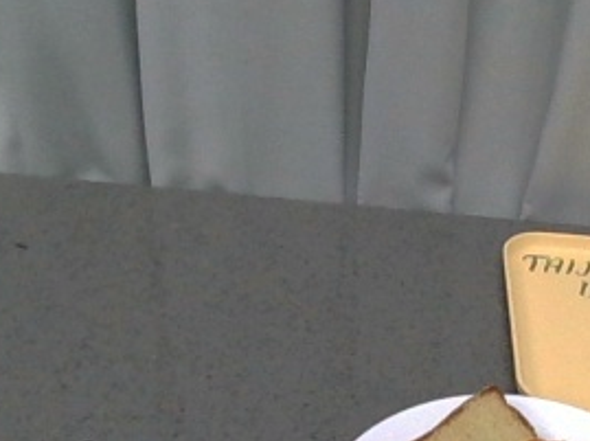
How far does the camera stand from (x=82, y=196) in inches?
31.03

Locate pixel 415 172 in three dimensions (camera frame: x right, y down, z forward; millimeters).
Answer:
(103, -40, 746)

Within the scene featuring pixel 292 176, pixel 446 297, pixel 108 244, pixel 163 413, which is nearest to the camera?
pixel 163 413

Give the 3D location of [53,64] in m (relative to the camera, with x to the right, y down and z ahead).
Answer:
(-0.198, -0.127, 0.766)

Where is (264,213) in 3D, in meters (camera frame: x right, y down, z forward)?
(-0.025, -0.004, 0.763)

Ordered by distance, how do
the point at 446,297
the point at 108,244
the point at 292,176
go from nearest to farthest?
the point at 446,297, the point at 108,244, the point at 292,176

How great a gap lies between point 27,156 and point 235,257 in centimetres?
24.0

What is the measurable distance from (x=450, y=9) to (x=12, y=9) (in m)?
0.35

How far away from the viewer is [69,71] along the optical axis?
2.523 feet

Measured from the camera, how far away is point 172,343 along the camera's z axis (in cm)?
59.2

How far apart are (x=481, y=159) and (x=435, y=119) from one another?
0.05 meters

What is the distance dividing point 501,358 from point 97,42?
42.1 cm

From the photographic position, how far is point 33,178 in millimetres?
819

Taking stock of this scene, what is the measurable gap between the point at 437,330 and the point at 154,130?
0.32 meters

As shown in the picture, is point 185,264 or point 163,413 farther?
point 185,264

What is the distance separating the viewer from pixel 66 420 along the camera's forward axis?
52.2 cm

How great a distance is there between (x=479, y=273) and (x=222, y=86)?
26.0 centimetres

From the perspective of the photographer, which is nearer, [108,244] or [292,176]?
[108,244]

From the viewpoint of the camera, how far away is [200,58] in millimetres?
735

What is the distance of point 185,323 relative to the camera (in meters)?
0.61

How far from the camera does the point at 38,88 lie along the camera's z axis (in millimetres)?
776

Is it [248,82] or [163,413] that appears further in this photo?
[248,82]

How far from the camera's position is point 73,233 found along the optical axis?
72.6 centimetres
